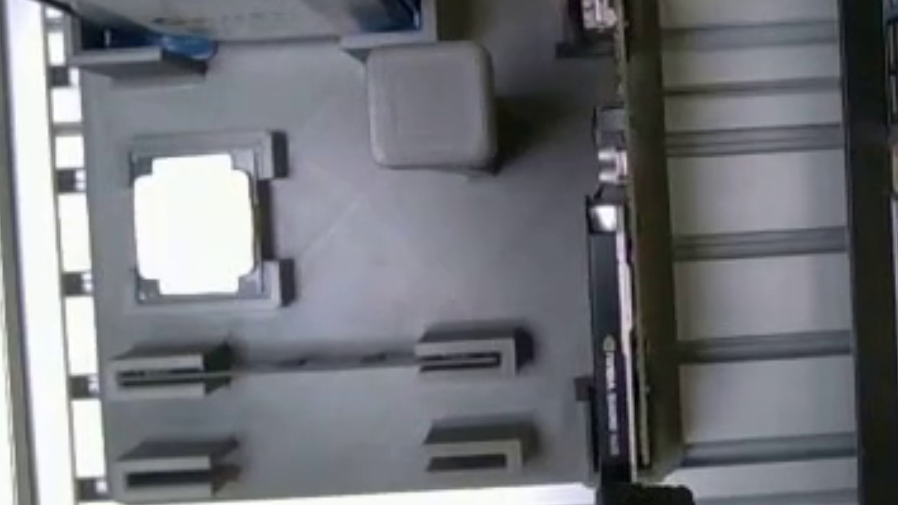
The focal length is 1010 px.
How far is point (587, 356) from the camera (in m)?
0.38
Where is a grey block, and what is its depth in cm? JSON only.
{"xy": [429, 95], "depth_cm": 23.4}
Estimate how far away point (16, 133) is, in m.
0.38
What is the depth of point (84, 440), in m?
0.38
